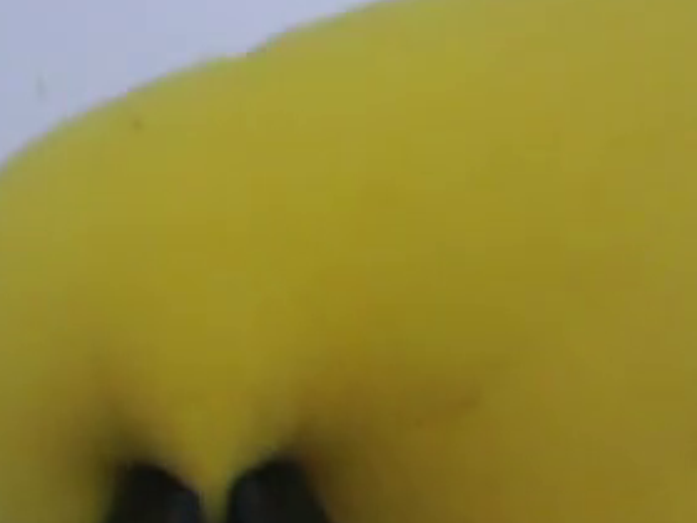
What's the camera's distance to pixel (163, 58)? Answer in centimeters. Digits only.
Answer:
23.8
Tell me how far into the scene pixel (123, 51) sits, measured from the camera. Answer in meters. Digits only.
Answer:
0.241
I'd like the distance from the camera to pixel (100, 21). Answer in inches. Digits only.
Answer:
9.6
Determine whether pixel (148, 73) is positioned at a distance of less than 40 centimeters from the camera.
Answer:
yes
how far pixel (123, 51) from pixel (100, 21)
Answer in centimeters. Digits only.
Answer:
0.9
